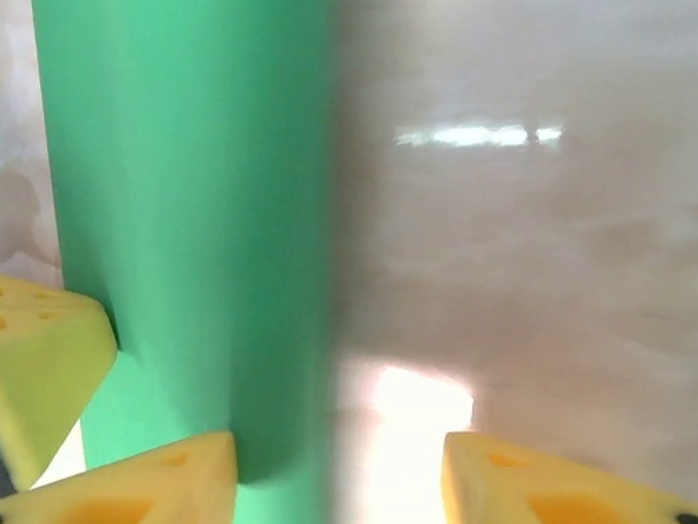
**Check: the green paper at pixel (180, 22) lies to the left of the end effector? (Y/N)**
Y

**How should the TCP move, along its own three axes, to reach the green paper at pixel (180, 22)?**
left 30 millimeters, up 67 millimeters, forward 44 millimeters

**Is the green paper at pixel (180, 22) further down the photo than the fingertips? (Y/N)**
N

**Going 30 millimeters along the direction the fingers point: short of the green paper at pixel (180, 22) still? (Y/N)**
Y

